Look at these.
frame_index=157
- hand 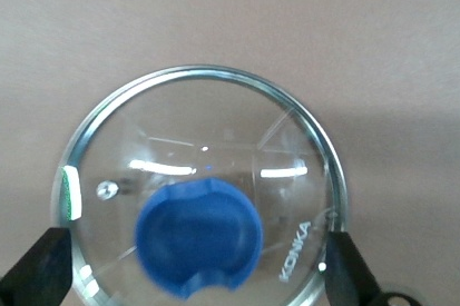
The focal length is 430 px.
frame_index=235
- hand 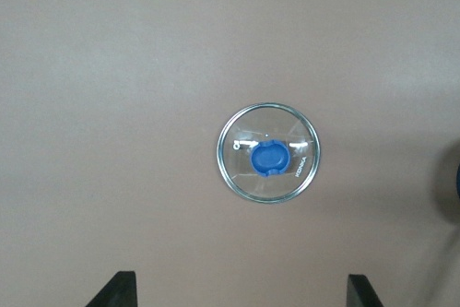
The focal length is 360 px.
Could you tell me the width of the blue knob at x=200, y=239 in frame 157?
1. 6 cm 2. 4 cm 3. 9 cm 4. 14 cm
1
